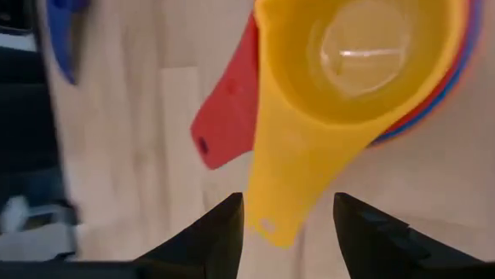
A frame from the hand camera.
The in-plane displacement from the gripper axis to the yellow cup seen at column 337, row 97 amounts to 0.7 inches right and 1.5 inches up.
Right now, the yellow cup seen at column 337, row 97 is 1.8 inches from the gripper tips.
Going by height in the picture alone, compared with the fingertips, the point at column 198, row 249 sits lower.
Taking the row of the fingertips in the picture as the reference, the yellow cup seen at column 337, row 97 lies above it.
